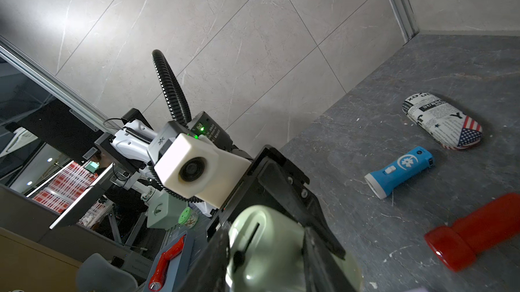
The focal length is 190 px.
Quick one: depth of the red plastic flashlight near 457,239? 24.7cm
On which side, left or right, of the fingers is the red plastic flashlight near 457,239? Right
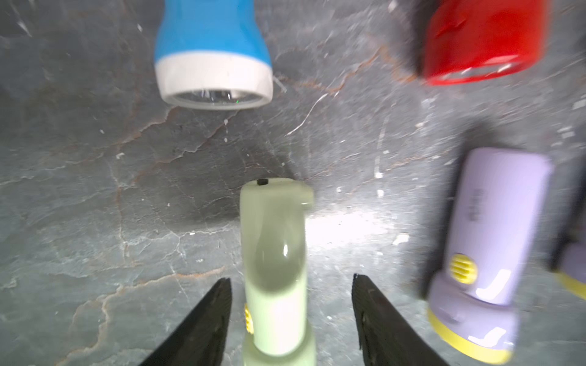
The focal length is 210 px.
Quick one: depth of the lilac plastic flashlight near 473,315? 12.1cm
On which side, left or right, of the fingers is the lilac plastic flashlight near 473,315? Right
